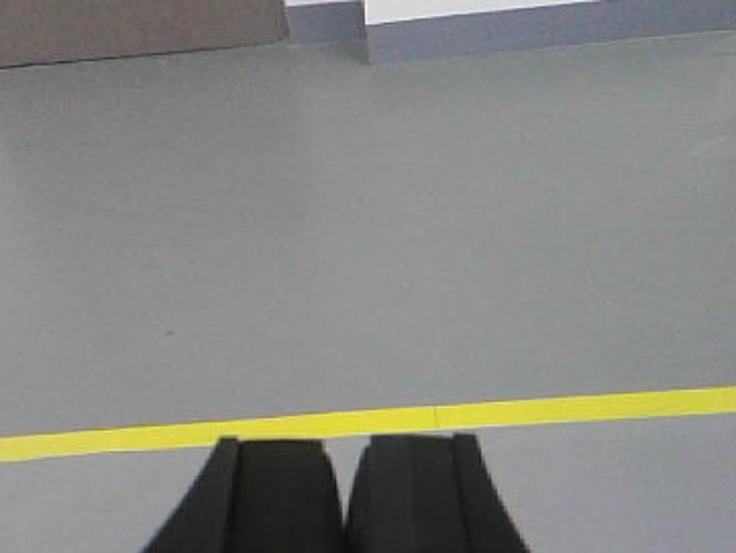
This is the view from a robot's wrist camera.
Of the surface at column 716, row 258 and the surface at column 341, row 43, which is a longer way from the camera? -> the surface at column 341, row 43
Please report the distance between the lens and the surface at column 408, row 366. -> 1.61 meters
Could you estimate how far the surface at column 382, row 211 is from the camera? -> 2.05 meters
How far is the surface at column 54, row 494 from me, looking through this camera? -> 1.45 meters
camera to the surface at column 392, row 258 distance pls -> 1.89 meters
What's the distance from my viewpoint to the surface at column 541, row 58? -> 2.65 meters
